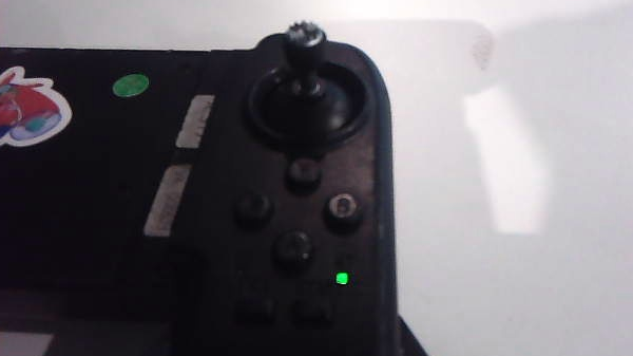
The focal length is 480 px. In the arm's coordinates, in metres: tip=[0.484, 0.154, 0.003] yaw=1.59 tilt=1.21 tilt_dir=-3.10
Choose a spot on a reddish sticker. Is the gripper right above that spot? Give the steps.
Reddish sticker: at (30, 113)
Going straight down, the gripper lands at: (290, 320)
Gap right in the picture ~ -0.076 m
Gap up in the picture ~ 0.053 m
Picture right, in the arm's axes = (cos(yaw), sin(yaw)) = (cos(1.59), sin(1.59)) = (-0.019, 1.000)
Picture up, in the arm's axes = (-sin(yaw), cos(yaw)) = (-1.000, -0.019)
Move = gap right * picture right + gap up * picture up = -0.076 * (-0.019, 1.000) + 0.053 * (-1.000, -0.019) = (-0.052, -0.077) m
New position = tip + move = (0.484, 0.154) + (-0.052, -0.077) = (0.432, 0.077) m
Distance to move = sqrt((-0.052)**2 + (-0.077)**2) = 0.093 m
Lined up (within 0.02 m)? 0.093 >= 0.02, so no
